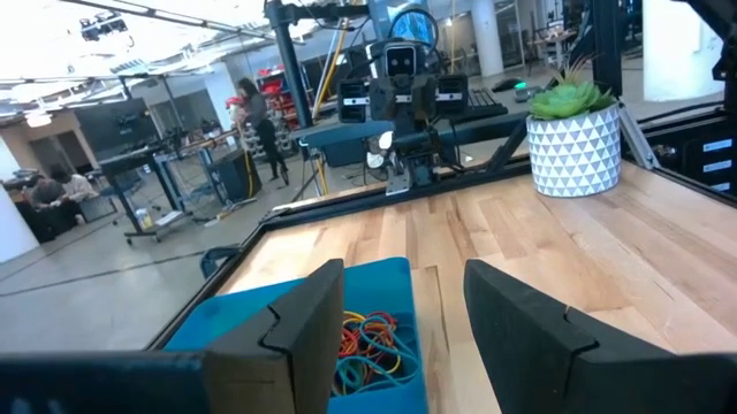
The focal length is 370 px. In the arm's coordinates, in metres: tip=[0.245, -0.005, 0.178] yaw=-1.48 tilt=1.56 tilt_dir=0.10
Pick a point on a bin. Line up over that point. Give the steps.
Bin: pixel (219, 309)
Going straight down, the gripper lands: below the image
Gap right in the image ≈ -0.247 m
Gap up in the image ≈ 0.283 m
Image right, in the arm's axes = (cos(yaw), sin(yaw)) = (cos(-1.48), sin(-1.48)) = (0.091, -0.996)
Image up, in the arm's axes = (-sin(yaw), cos(yaw)) = (0.996, 0.091)
Move = gap right × image right + gap up × image up = -0.247 × (0.091, -0.996) + 0.283 × (0.996, 0.091) = (0.259, 0.272) m
Goal = tip + move = (0.245, -0.005) + (0.259, 0.272) = (0.504, 0.267) m
Length of the move = √(0.259² + 0.272²) = 0.376 m
Lined up already (within 0.02 m)? 0.376 ≥ 0.02, so no
